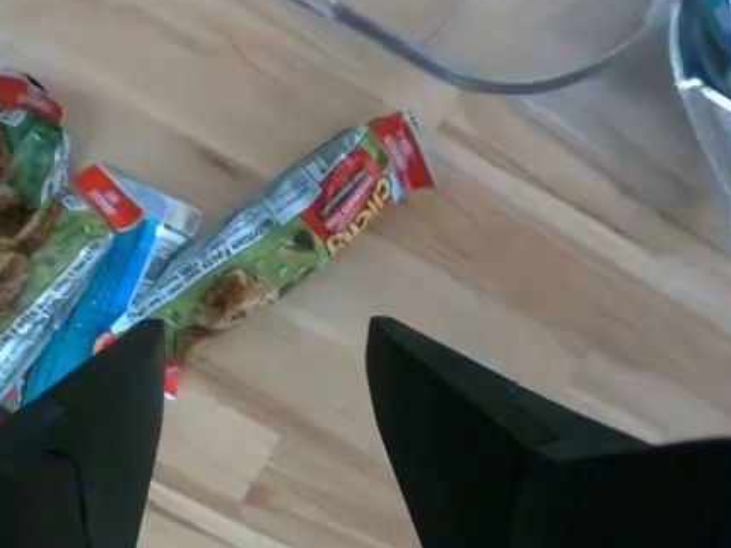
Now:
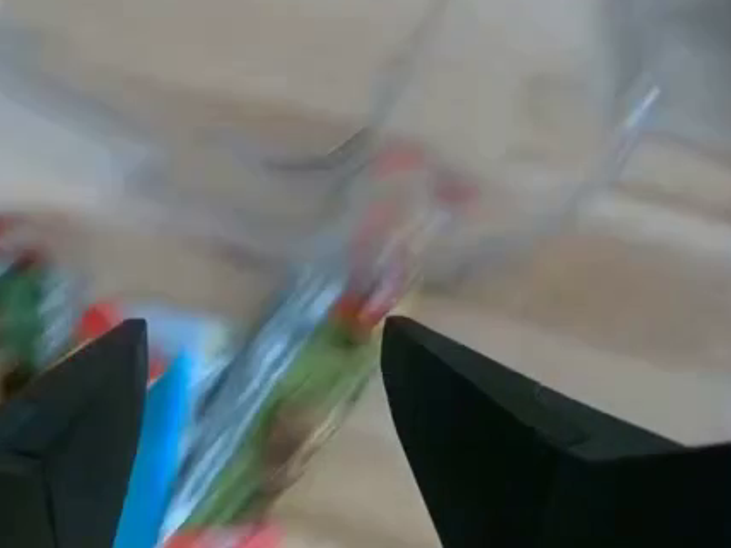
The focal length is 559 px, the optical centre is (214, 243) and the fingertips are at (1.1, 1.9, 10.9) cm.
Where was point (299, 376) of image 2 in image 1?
[254, 256]
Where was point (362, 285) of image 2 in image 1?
[325, 208]
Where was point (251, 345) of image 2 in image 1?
[222, 227]
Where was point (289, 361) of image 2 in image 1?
[252, 243]
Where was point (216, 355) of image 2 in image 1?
[189, 229]
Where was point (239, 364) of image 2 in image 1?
[204, 239]
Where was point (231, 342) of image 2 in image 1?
[197, 221]
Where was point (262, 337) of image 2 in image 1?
[233, 221]
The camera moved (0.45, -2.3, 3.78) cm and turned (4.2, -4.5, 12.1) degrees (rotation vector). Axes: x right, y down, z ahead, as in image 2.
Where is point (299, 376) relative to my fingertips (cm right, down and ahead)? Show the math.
Same point in image 1: (254, 256)
Lens distortion: small
Corrected for the turn = (254, 256) rotated by (-4.2, 4.5, -12.1) degrees = (305, 284)
Shift in y = 284 - 376 = -92 px
Pixels from centre = 284 - 243 = 41 px
Depth = (focal length · move down - pixels from centre · move ahead) / shift = (559 · (-2.3) - 41 · 3.78) / (-92) = (-1285.7 - 154.98) / (-92) = -1440.68 / (-92) = 15.7 cm
Right of the camera = (x - centre x) · depth / focal length = (299 - 214) · 15.7 / 559 = 2.4 cm
Down from the camera = (y - centre y) · depth / focal length = (376 - 243) · 15.7 / 559 = 3.7 cm
Offset = (right, down, depth) - fingertips = (2.4, 3.7, 15.7) - (1.1, 1.9, 10.9) = (1.3, 1.8, 4.8) cm
Between the fingers? no
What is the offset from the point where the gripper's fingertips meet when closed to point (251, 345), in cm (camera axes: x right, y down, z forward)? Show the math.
Same point in image 1: (222, 227)
Lens distortion: small
Corrected for the turn = (222, 227) rotated by (-4.2, 4.5, -12.1) degrees = (267, 262)
Shift in y = 262 - 345 = -83 px
Pixels from centre = 262 - 243 = 19 px
Depth = (focal length · move down - pixels from centre · move ahead) / shift = (559 · (-2.3) - 19 · 3.78) / (-83) = (-1285.7 - 71.82) / (-83) = -1357.52 / (-83) = 16.4 cm
Right of the camera = (x - centre x) · depth / focal length = (251 - 214) · 16.4 / 559 = 1.1 cm
Down from the camera = (y - centre y) · depth / focal length = (345 - 243) · 16.4 / 559 = 3.0 cm
Offset = (right, down, depth) - fingertips = (1.1, 3.0, 16.4) - (1.1, 1.9, 10.9) = (0.0, 1.1, 5.5) cm
Between the fingers? no
